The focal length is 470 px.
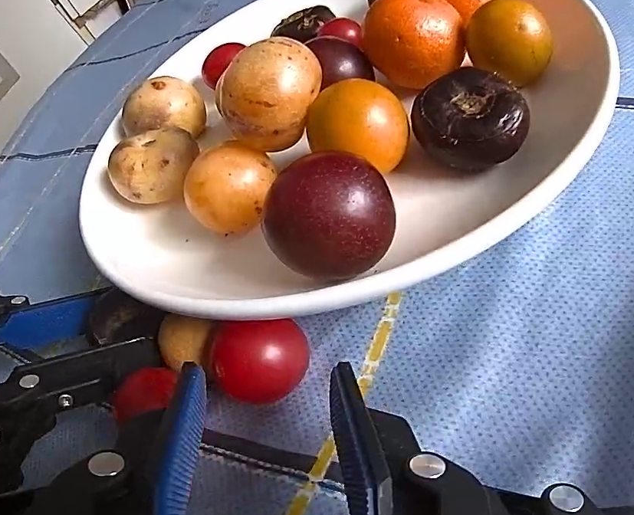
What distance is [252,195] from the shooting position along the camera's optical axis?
175 mm

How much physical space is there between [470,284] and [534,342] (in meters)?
0.03

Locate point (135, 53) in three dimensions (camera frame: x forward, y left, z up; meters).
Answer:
(0.467, 0.199, 0.231)

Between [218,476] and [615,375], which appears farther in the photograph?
[218,476]

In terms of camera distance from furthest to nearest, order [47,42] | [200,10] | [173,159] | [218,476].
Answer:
[47,42] → [200,10] → [173,159] → [218,476]

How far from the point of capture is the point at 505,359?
0.422 ft

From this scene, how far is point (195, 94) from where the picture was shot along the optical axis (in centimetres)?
24.0

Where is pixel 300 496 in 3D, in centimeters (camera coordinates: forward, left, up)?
(12.4, 0.3, -6.9)

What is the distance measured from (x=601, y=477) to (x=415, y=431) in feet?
0.18

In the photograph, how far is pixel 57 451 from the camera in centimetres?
16.6

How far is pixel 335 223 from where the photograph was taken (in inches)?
5.15

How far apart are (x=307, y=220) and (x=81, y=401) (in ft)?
0.31

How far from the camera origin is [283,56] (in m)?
0.16

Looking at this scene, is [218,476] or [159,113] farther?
[159,113]

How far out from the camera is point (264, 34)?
0.920ft

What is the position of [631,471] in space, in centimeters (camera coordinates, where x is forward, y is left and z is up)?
(8.9, -7.9, -5.2)

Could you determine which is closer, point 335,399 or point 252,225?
point 335,399

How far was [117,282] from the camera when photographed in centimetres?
15.4

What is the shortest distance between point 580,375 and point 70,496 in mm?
127

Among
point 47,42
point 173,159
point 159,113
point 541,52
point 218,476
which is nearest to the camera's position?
point 218,476

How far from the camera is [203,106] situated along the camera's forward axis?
0.803 feet

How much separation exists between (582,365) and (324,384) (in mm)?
80

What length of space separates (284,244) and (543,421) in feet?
0.29
